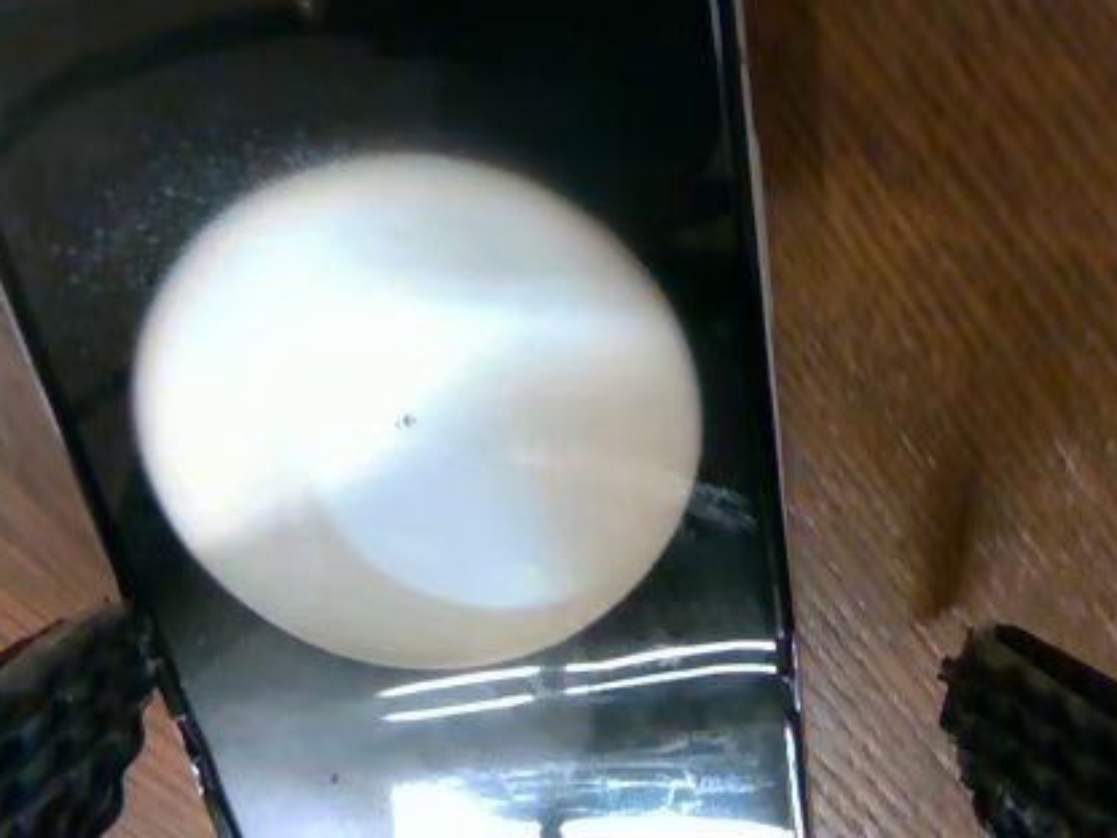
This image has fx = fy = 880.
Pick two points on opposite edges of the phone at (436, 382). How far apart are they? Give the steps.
Actual size ~ 7.4 cm
Edge pixels: (58, 424), (766, 346)
Size in the image = sqrt((766 - 58)**2 + (424 - 346)**2) = 712 px
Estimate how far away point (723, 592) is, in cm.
9.8
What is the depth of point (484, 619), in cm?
9.8
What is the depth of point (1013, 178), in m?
0.087
